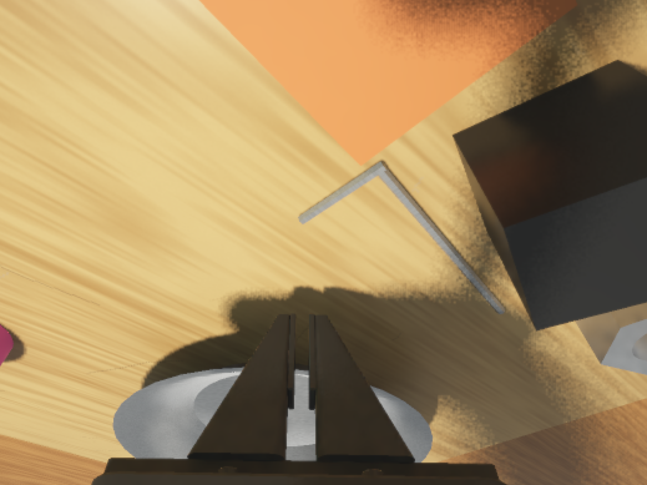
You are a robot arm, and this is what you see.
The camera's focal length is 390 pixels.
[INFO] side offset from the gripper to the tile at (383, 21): 0.017 m right
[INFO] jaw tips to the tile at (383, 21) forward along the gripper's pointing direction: 0.012 m
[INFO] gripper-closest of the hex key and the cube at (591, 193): the hex key
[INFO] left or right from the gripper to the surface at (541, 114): right
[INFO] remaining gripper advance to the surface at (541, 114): 0.006 m
